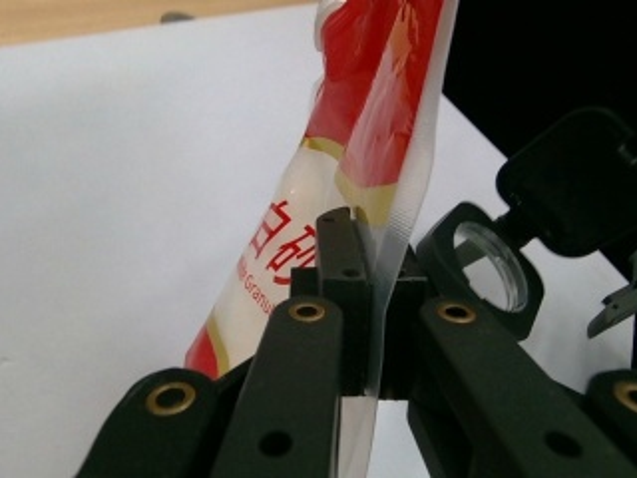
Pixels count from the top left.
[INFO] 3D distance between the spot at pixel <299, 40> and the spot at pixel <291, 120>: 11.9 centimetres.
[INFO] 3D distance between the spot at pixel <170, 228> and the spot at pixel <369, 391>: 19.0 centimetres.
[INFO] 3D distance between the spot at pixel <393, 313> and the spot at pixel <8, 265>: 19.0 centimetres.
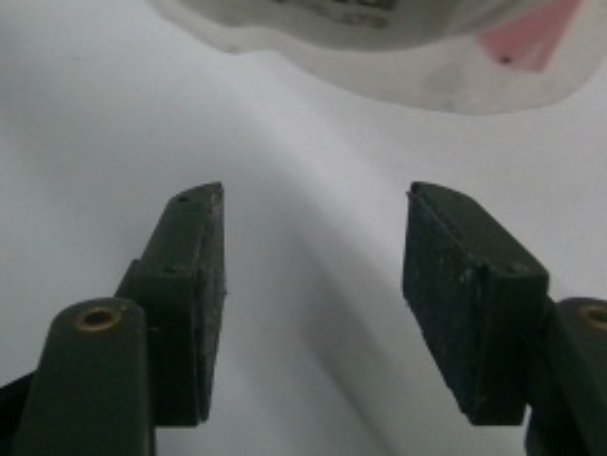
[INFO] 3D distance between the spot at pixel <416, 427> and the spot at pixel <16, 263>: 11.5 centimetres.
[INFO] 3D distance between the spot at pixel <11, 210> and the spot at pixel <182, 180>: 5.3 centimetres.
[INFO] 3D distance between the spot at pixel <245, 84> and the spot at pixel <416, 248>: 10.4 centimetres.
